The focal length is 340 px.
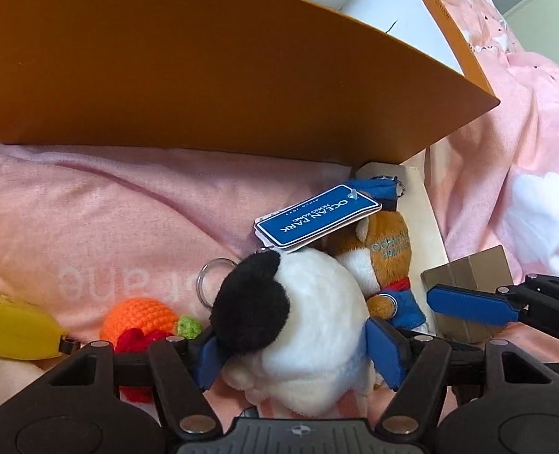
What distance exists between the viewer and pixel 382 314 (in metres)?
0.174

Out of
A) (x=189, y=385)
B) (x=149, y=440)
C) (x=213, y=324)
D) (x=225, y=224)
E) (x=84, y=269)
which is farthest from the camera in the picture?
(x=225, y=224)

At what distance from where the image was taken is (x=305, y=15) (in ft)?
0.385

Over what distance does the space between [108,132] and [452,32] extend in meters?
0.254

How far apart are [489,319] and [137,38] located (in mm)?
225

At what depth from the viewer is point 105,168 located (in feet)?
0.522

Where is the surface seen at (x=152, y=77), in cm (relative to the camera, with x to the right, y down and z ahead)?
(-5.7, -6.6, 13.5)

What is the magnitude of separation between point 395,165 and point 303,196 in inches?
3.69

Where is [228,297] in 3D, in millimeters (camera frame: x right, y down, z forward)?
(-19, 26, 123)

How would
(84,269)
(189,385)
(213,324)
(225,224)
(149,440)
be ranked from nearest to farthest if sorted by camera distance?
(149,440)
(189,385)
(213,324)
(84,269)
(225,224)

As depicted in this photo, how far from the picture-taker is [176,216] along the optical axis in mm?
168

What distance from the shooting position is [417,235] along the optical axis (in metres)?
0.246

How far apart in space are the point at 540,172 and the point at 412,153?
13.5 centimetres

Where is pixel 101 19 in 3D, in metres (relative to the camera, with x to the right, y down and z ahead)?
(-0.066, -0.077, 0.098)

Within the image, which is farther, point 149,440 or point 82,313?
point 82,313

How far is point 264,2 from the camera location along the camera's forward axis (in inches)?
4.29

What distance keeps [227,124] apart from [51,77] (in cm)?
9.7

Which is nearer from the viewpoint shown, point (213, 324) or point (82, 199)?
point (213, 324)

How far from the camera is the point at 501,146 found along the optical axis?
0.256 metres

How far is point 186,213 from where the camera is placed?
6.87 inches

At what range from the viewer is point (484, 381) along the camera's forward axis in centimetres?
6.8

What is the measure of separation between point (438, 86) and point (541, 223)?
16.7cm

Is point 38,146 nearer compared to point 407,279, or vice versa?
point 38,146
